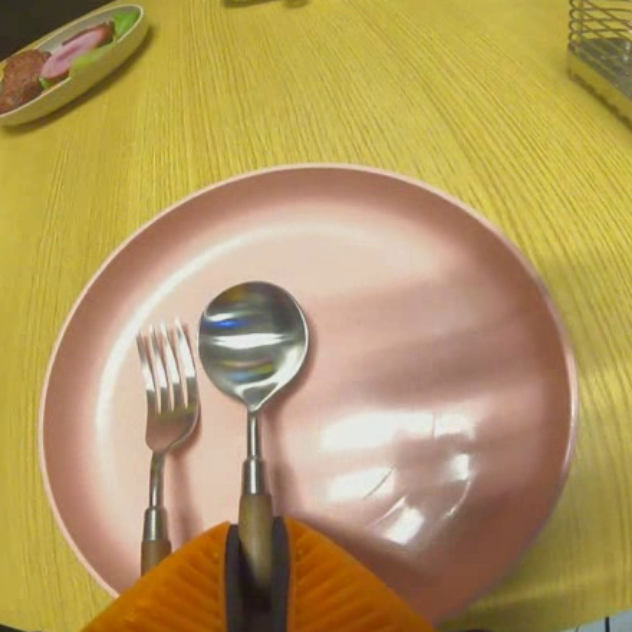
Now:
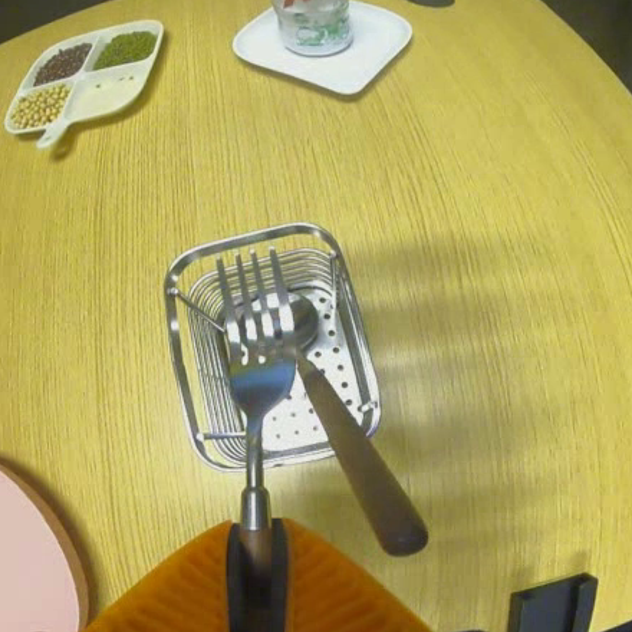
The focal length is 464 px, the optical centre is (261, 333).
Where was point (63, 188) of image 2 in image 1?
[324, 18]
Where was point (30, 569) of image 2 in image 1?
[403, 406]
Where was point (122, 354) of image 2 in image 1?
[479, 103]
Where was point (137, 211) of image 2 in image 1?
[425, 23]
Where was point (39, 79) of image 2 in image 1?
out of view
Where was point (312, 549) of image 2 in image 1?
on the gripper
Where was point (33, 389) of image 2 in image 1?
[365, 148]
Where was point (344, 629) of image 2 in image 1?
on the gripper
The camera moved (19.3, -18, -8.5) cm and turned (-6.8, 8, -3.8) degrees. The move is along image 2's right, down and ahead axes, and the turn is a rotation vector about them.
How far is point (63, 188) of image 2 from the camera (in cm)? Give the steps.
Match in image 1: (324, 18)
Lens distortion: too large to triangulate
Depth by eye ≈ 33.5 cm
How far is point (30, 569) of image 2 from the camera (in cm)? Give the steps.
Match in image 1: (403, 406)
Lens distortion: too large to triangulate
Depth by eye ≈ 26.0 cm
